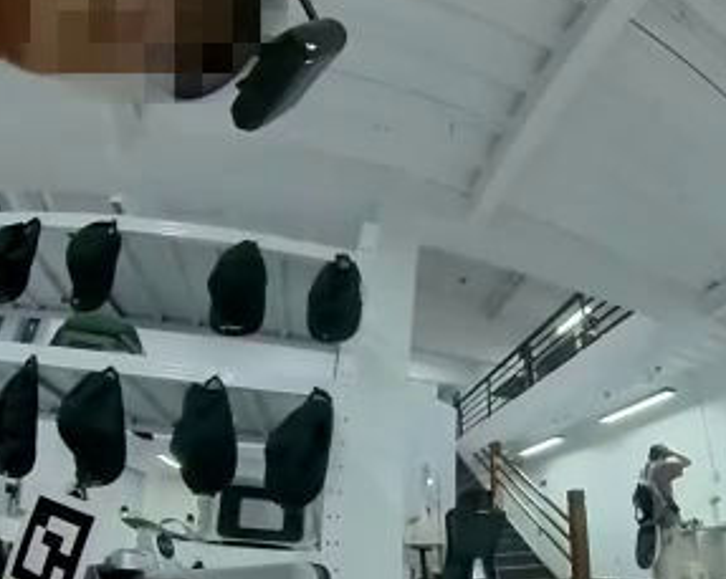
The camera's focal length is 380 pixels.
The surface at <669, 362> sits 3.30 m from the camera.
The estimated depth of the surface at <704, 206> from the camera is 1.82 m.
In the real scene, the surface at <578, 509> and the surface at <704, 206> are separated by 3.18 m, point to point.
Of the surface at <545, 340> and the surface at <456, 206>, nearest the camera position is the surface at <456, 206>.
